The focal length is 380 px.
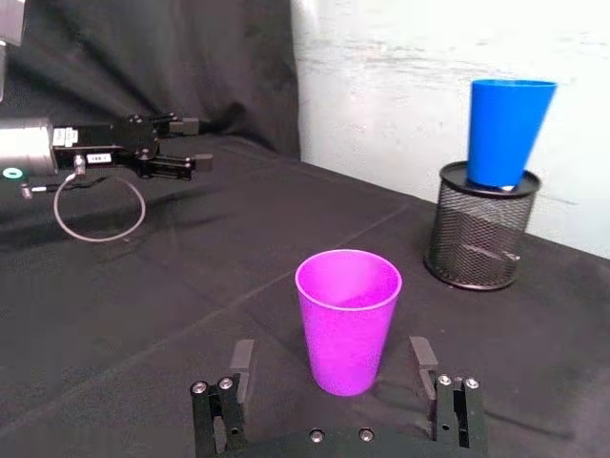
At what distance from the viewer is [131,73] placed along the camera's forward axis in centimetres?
73.4

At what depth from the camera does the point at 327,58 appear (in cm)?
94.3

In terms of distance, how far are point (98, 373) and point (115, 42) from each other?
0.66m

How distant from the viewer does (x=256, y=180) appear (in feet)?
2.00

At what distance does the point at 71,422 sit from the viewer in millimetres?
233

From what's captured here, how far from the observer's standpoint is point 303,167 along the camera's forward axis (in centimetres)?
67.2

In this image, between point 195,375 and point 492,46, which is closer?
point 195,375

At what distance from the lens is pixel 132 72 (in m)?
0.74

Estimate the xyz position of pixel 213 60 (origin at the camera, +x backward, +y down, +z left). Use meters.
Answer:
(-0.790, -0.358, 0.191)

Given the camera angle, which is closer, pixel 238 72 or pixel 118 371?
pixel 118 371

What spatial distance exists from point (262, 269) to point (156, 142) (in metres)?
0.18

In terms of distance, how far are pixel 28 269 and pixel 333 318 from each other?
353 mm

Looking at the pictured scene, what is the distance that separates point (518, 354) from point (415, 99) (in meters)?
0.64

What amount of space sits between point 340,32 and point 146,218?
66.6 centimetres

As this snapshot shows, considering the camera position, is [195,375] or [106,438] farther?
[195,375]

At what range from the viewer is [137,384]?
0.26m

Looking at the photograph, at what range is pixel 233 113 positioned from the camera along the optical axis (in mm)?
846

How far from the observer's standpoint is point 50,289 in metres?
0.36

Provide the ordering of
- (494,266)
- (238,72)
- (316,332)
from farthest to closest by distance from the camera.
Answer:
(238,72) > (494,266) > (316,332)

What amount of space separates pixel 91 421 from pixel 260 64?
0.79 metres

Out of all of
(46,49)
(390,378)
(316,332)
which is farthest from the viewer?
(46,49)

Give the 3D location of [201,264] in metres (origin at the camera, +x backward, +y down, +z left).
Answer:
(-0.392, 0.037, 0.107)

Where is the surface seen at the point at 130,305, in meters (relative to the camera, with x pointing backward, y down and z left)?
(-0.332, 0.068, 0.155)
